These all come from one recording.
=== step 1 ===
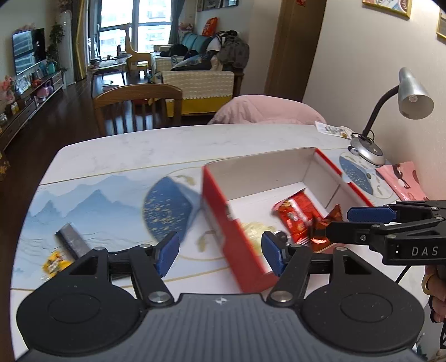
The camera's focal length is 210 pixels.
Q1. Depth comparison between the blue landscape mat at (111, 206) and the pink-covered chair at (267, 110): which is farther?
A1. the pink-covered chair

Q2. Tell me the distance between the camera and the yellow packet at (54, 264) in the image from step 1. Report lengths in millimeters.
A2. 258 millimetres

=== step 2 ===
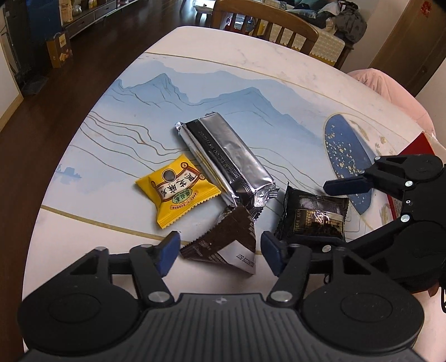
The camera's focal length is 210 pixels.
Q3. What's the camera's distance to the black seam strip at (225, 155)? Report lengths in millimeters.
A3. 191 millimetres

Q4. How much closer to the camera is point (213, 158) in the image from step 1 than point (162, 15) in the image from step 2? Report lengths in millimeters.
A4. 1592 millimetres

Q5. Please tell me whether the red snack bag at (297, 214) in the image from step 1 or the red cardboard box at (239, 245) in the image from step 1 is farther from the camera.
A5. the red snack bag

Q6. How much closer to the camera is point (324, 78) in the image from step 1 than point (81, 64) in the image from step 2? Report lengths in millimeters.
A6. 291 millimetres

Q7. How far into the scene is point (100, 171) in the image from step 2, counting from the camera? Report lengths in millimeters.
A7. 180 millimetres

